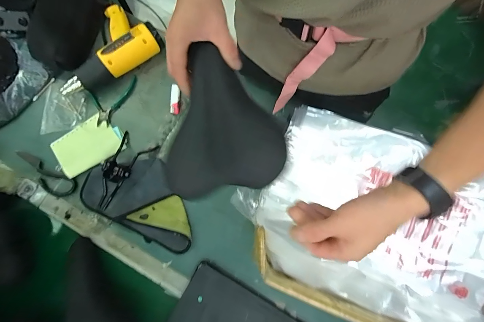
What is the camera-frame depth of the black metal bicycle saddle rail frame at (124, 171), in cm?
59.3
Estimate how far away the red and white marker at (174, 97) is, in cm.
65.6
